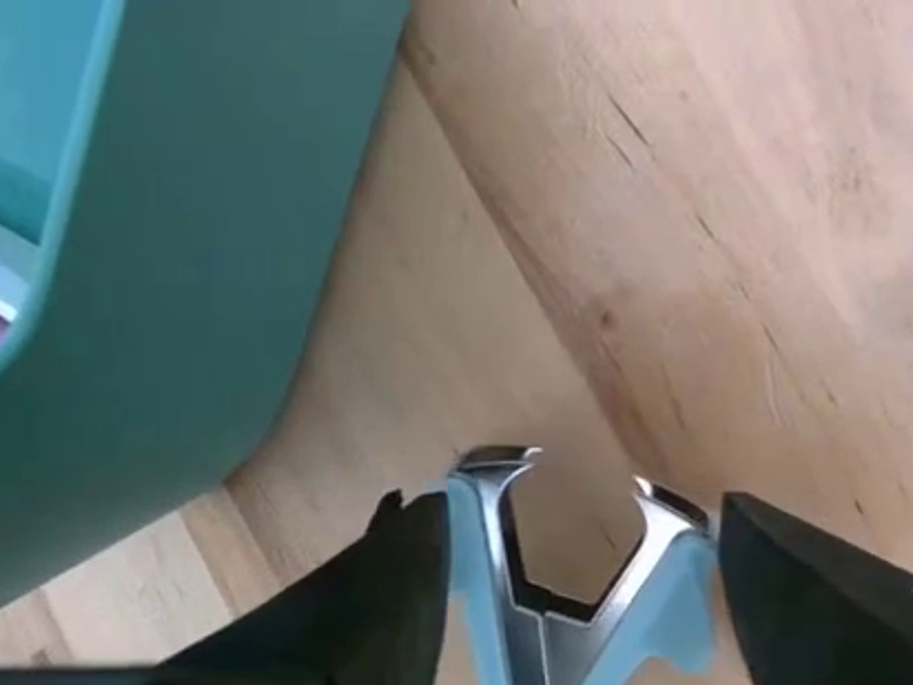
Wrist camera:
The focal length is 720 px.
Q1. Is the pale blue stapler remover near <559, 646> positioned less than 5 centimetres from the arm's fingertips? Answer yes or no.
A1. yes

